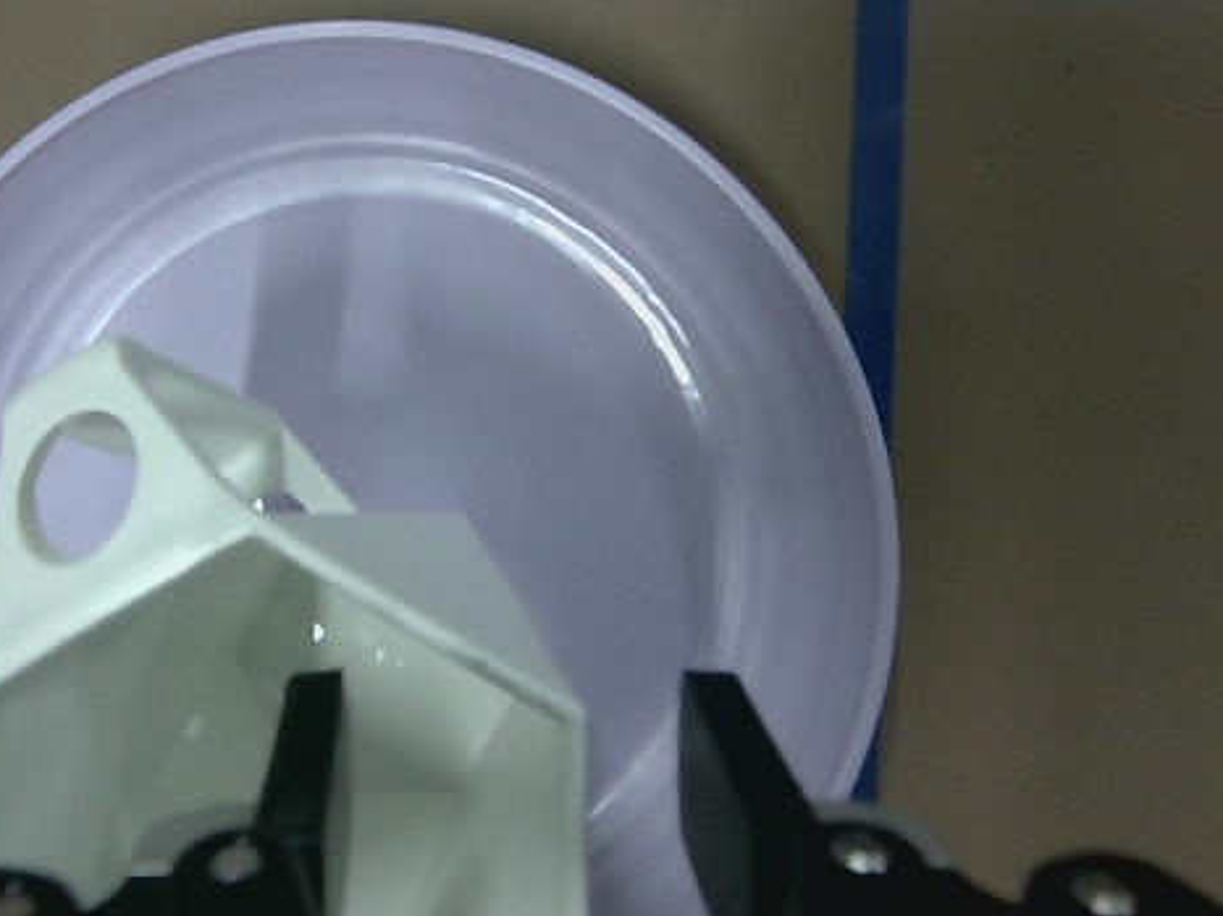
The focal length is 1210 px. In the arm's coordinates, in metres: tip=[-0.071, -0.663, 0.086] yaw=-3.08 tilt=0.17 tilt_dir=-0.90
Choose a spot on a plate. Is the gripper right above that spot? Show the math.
Plate: pixel (452, 292)
Going straight down, the gripper lands at: (531, 666)
Gap right in the image ≈ -0.015 m
Gap up in the image ≈ 0.061 m
Image right, in the arm's axes = (cos(yaw), sin(yaw)) = (cos(-3.08), sin(-3.08)) = (-0.998, -0.062)
Image up, in the arm's axes = (-sin(yaw), cos(yaw)) = (0.062, -0.998)
Move = gap right × image right + gap up × image up = -0.015 × (-0.998, -0.062) + 0.061 × (0.062, -0.998) = (0.019, -0.060) m
Target = tip + move = (-0.071, -0.663) + (0.019, -0.060) = (-0.052, -0.723) m
Distance to move = √(0.019² + (-0.060)²) = 0.063 m
Lined up (within 0.02 m)? 0.063 ≥ 0.02, so no
